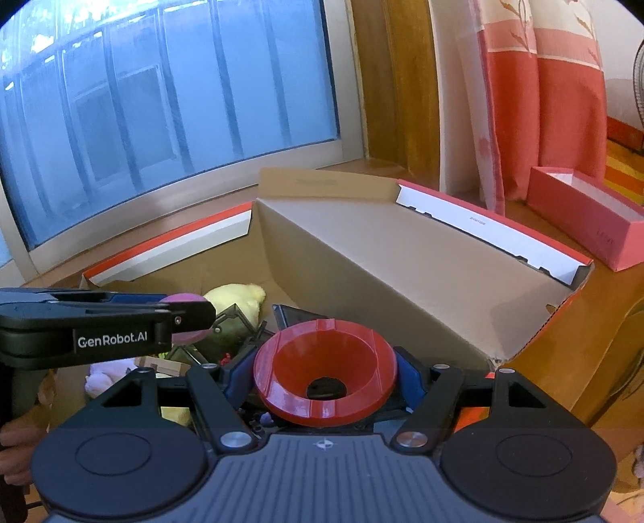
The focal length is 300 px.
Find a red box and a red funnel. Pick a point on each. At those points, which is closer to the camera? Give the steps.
Red box: at (568, 206), depth ~ 42.1 cm
Red funnel: at (345, 351), depth ~ 13.5 cm
Comparison: 13.5 < 42.1
Answer: red funnel
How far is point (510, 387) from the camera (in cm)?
7.6
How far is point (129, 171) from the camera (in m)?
0.41
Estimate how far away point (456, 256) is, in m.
0.26
